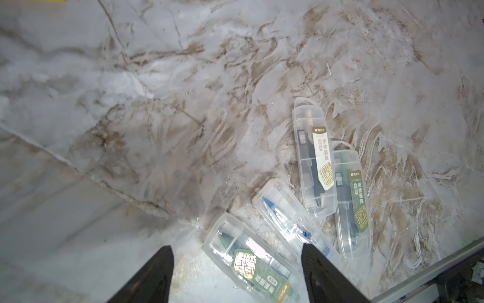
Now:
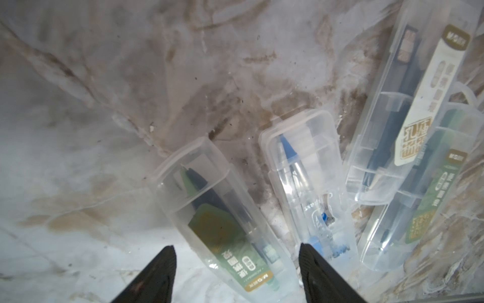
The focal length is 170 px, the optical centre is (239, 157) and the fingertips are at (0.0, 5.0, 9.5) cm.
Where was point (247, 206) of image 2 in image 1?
[260, 244]
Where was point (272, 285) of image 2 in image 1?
[293, 296]
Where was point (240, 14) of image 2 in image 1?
[226, 153]
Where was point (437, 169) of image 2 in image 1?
[350, 183]
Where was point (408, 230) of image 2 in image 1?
[356, 223]
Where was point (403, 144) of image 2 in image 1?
[323, 178]
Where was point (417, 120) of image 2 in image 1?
[323, 166]
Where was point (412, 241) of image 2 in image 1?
[364, 229]
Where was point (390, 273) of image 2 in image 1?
[374, 261]
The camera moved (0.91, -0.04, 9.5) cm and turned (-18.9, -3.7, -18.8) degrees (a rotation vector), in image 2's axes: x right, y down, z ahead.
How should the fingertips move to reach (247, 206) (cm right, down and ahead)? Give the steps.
Same point in image 1: (260, 244)
Lens distortion: small, but non-square pixels can throw off triangulation
Estimated depth ≈ 10.2 cm
Right of the camera = (x - centre x) * depth / focal length = (247 - 239) * 10.2 / 170 = 0.5 cm
Down from the camera = (y - centre y) * depth / focal length = (206 - 157) * 10.2 / 170 = 2.9 cm
From the fingertips = (right, down, depth) - fingertips = (0.5, 2.9, 10.2) - (0.0, 5.0, 9.5) = (0.5, -2.1, 0.7) cm
Between the fingers? no
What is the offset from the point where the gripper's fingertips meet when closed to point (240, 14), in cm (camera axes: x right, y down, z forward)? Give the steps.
Same point in image 1: (226, 153)
Lens distortion: small, but non-square pixels can throw off triangulation
Estimated depth ≈ 8.7 cm
Right of the camera ≈ 0.0 cm
Down from the camera ≈ -6.8 cm
From the fingertips = (right, down, depth) - fingertips = (0.0, -6.8, 8.7) - (0.0, 5.0, 9.5) = (0.0, -11.8, -0.8) cm
Between the fingers? no
